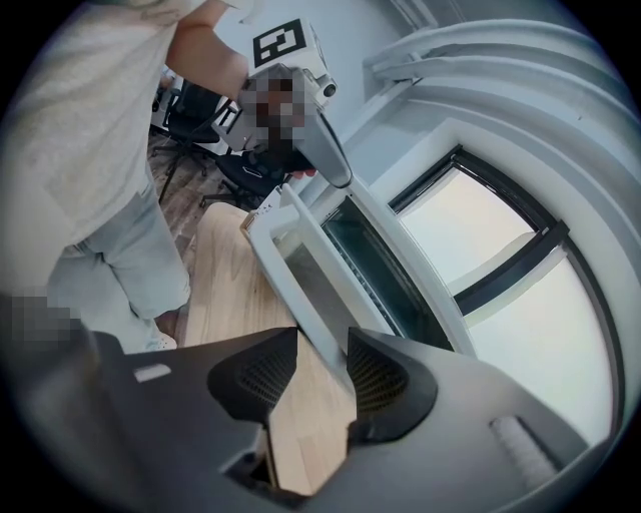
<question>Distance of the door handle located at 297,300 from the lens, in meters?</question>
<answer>0.102 m.</answer>
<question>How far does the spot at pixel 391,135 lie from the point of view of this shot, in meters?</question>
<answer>1.012 m.</answer>
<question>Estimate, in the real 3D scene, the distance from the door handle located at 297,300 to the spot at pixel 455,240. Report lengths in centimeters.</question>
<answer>108.7 cm.</answer>
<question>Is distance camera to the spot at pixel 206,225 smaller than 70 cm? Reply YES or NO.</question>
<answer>YES.</answer>
